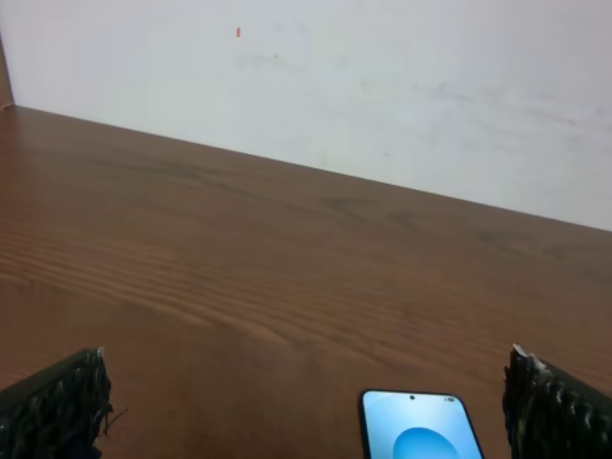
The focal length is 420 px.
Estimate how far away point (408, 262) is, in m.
0.442
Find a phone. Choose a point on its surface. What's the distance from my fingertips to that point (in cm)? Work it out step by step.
Where the fingertips would meet: at (310, 376), depth: about 9.5 cm
Phone: at (417, 426), depth: about 27.3 cm
Forward = object depth - fingertip depth = 27.3 - 9.5 = 17.8 cm
Right of the fingertips: about 6.9 cm
Down from the fingertips: about 9.6 cm
Straight-line distance = sqrt(forward^2 + right^2 + down^2) = sqrt(17.8^2 + 6.9^2 + 9.6^2) = 21.4 cm
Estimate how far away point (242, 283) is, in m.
0.369
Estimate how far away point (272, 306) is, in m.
0.351
